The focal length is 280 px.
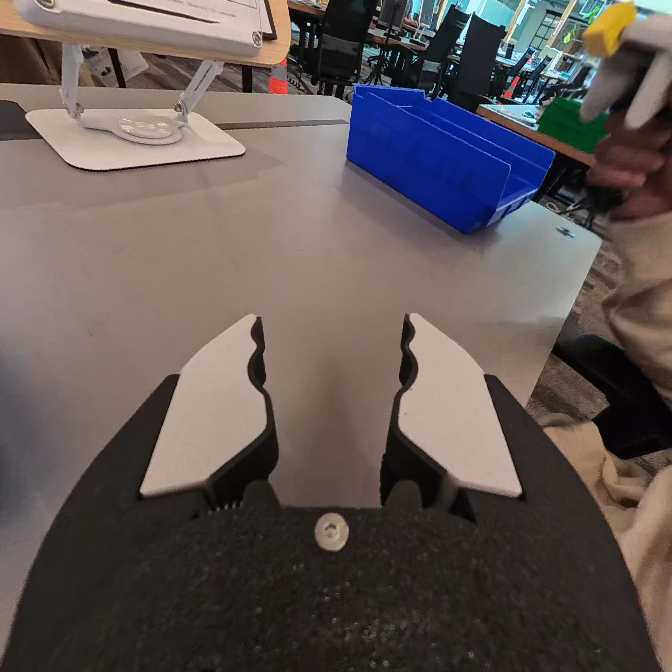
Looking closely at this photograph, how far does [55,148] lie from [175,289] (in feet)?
0.862

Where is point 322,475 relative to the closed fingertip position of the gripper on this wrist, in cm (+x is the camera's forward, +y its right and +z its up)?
(3.2, -0.7, -9.6)

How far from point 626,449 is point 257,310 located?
569 millimetres

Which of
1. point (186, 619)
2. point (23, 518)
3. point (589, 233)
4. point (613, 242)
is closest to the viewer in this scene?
point (186, 619)

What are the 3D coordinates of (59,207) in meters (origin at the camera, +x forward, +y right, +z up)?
(0.269, -0.264, 0.123)

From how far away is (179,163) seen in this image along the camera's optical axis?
0.370m

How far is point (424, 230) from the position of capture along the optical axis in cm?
40.9

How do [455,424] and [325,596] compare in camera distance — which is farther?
[455,424]

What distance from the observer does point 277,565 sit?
0.045m

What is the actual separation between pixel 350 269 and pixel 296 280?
0.066 metres

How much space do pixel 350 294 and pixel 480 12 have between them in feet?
25.213

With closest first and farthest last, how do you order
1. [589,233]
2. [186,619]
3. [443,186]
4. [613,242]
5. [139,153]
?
[186,619], [613,242], [139,153], [443,186], [589,233]

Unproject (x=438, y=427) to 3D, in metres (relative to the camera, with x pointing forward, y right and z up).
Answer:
(0.072, 0.026, -0.023)

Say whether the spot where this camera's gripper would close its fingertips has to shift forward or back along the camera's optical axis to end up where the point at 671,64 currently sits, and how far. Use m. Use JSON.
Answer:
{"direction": "forward", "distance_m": 0.060}

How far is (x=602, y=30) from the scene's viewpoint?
0.199 metres

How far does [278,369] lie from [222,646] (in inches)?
7.06

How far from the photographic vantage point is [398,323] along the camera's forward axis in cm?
27.6

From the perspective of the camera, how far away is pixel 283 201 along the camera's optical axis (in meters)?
0.372

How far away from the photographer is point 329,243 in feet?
1.099

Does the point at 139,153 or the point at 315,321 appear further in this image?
the point at 139,153

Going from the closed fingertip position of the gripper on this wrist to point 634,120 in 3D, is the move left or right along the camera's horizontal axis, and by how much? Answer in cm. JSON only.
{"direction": "right", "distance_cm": 24.2}

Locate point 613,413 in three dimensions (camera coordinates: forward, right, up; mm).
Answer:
(396, 390, -108)

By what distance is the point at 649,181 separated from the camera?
268mm

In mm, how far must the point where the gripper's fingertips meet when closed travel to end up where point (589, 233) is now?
687

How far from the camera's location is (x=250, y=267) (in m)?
0.278

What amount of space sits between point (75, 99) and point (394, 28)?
3.630m

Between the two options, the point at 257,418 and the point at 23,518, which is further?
the point at 23,518
